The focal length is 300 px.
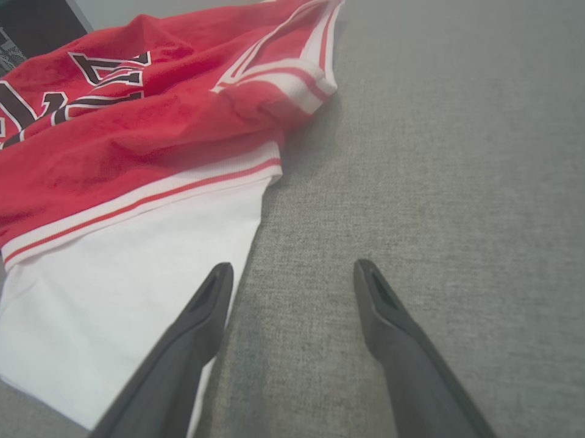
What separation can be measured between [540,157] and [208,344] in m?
0.129

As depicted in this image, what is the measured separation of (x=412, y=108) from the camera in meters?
0.142

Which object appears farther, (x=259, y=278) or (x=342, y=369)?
(x=259, y=278)

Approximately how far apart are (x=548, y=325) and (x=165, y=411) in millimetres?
98

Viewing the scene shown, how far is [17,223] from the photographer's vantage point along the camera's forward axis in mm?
163

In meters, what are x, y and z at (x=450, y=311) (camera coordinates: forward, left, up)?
(0.086, -0.046, -0.027)

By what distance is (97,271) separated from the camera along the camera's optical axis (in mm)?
128

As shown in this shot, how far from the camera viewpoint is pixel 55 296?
126 millimetres

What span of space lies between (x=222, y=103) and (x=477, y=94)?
111 mm

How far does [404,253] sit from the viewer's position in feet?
0.328

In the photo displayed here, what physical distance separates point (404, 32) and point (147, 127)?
0.162m

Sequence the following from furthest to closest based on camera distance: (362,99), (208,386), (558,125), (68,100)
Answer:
(68,100), (362,99), (558,125), (208,386)

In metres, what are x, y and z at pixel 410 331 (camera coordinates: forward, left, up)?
(0.072, -0.029, -0.028)

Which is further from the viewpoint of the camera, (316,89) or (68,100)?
(68,100)

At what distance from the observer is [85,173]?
160mm

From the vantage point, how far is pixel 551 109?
12.0 centimetres

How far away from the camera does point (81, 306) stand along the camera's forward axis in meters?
0.122
